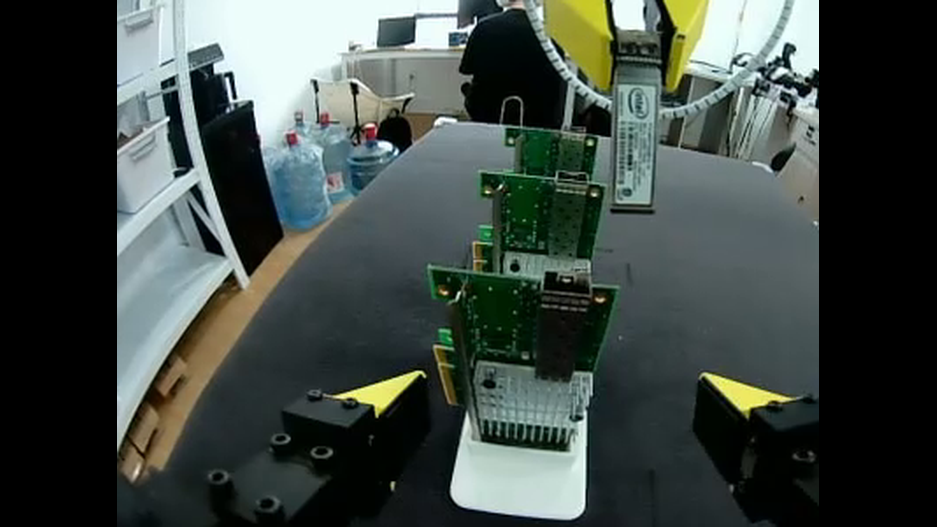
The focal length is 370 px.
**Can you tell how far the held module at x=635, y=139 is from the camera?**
4.7 in

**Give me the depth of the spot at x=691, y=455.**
7.5 in

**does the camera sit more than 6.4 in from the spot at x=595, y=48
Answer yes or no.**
no

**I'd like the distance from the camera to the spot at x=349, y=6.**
88.6 in

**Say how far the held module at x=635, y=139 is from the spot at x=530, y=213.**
3.1 in

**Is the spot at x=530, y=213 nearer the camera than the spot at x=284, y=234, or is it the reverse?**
the spot at x=530, y=213

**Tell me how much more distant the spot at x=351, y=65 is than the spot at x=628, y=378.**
91.1 in

